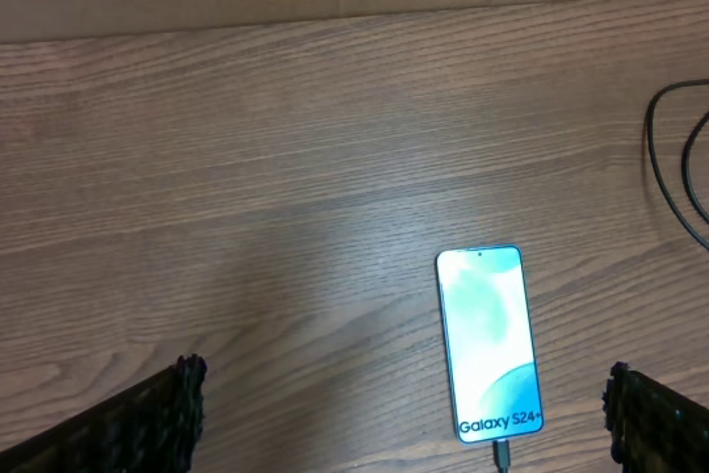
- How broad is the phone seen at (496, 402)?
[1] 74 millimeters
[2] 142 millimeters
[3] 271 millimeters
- [1] 74 millimeters
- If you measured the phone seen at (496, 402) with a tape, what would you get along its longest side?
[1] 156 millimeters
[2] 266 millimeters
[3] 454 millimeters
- [1] 156 millimeters
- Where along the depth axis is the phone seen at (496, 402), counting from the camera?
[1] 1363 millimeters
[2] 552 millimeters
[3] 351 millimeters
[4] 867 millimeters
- [3] 351 millimeters
